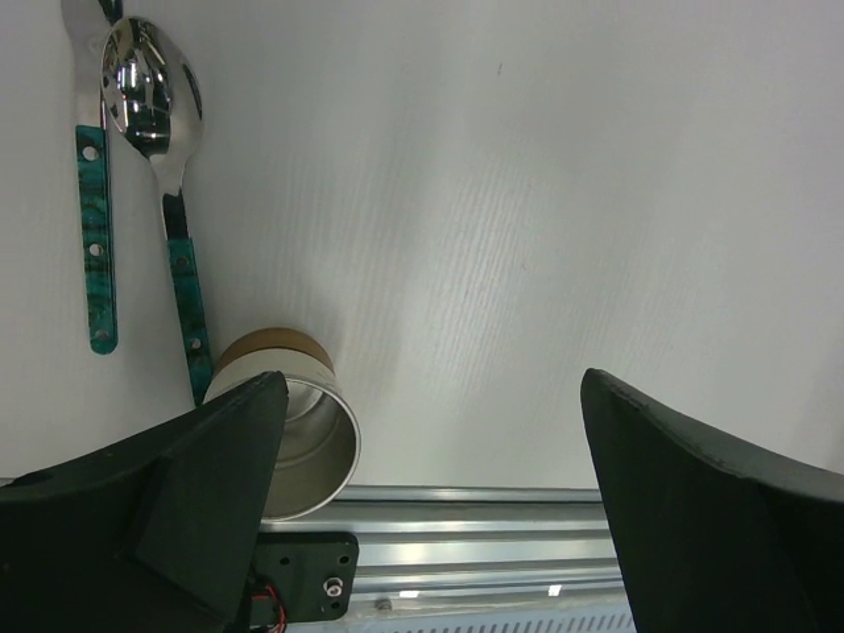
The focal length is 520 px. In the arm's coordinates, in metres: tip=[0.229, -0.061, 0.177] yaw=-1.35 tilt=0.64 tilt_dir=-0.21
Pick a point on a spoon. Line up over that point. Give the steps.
Spoon: pixel (150, 91)
Where the gripper would land: (351, 271)
Error right in the picture ≈ -0.088 m
Error up in the picture ≈ 0.092 m
Picture right, in the arm's axes = (cos(yaw), sin(yaw)) = (cos(-1.35), sin(-1.35)) = (0.219, -0.976)
Picture up, in the arm's axes = (-sin(yaw), cos(yaw)) = (0.976, 0.219)
Move = error right * picture right + error up * picture up = -0.088 * (0.219, -0.976) + 0.092 * (0.976, 0.219) = (0.071, 0.106) m
New position = tip + move = (0.229, -0.061) + (0.071, 0.106) = (0.300, 0.045) m
Length of the move = sqrt(0.071^2 + 0.106^2) = 0.128 m
Already lined up (within 0.02 m)? 0.128 >= 0.02, so no
